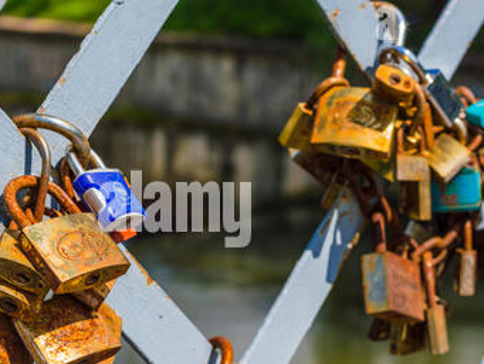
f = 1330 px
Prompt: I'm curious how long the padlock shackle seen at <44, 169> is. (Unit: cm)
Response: Around 4.7 centimetres.

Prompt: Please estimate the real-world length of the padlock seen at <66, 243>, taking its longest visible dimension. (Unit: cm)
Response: Around 7.0 centimetres.

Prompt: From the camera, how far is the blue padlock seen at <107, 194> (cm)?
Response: Around 70.4 centimetres.

